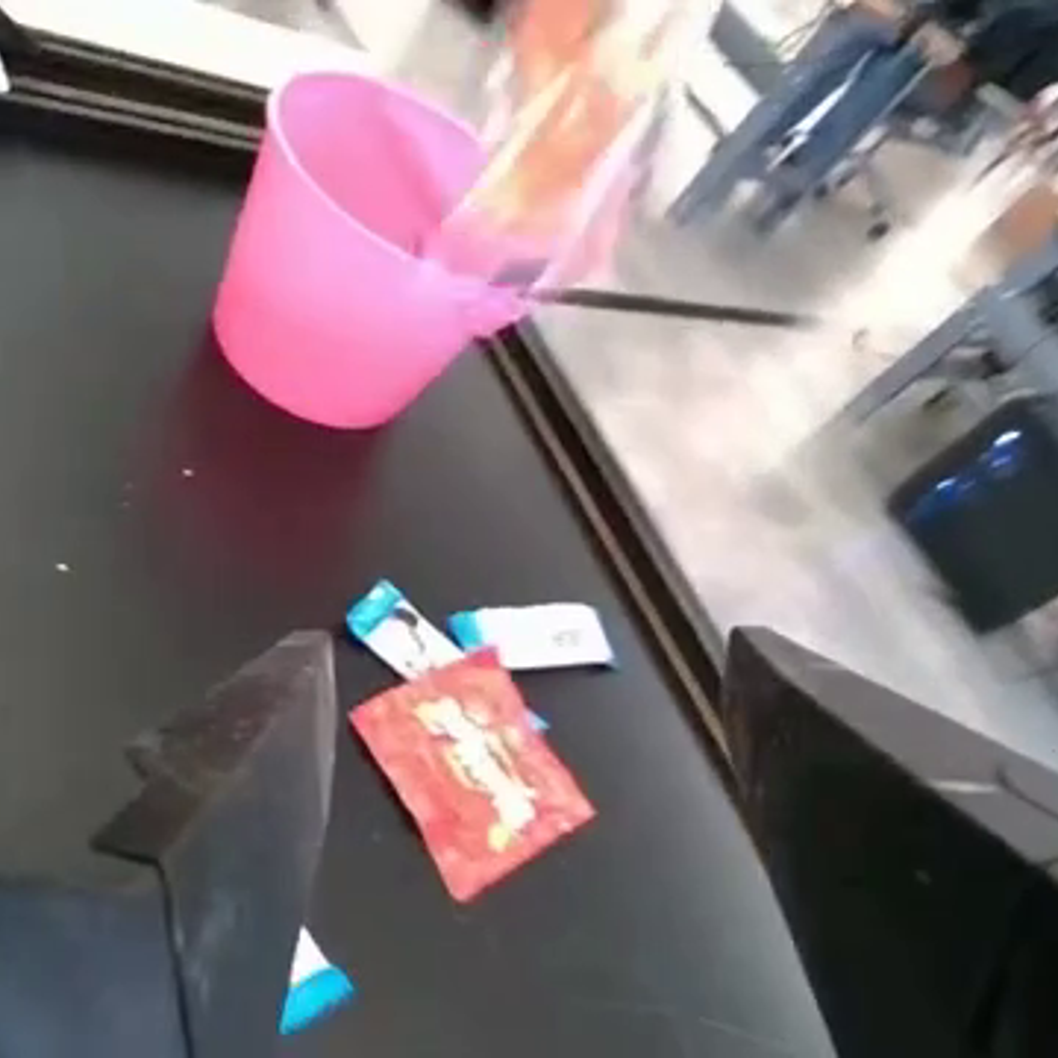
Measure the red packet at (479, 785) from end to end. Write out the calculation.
Real span ≈ 8.6 cm
Endpoints: (411, 678), (528, 861)
Span in the image = sqrt((528 - 411)^2 + (861 - 678)^2) = 217 px
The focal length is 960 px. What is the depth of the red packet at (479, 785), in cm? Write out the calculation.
Depth = focal length * real span / span in the image = 960 * 8.6 / 217 = 38.0 cm
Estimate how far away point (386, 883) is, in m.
0.35
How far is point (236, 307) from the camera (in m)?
0.45
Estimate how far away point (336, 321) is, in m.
0.42
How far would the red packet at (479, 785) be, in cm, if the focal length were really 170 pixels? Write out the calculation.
Depth = focal length * real span / span in the image = 170 * 8.6 / 217 = 6.7 cm
